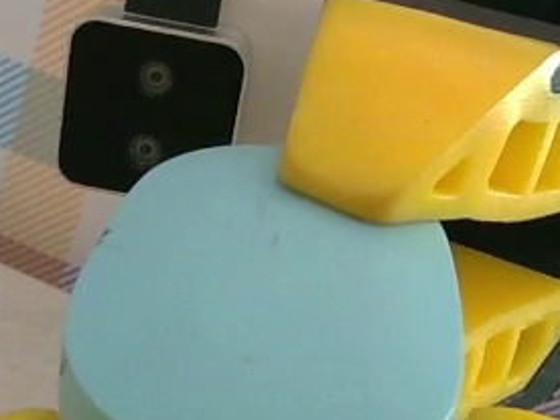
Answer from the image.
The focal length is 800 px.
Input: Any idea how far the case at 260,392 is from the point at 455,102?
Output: ~0.046 metres
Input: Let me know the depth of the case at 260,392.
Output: ~0.067 metres
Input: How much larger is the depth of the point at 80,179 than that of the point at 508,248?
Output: ~0.033 metres
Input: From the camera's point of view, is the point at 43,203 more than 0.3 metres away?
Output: yes
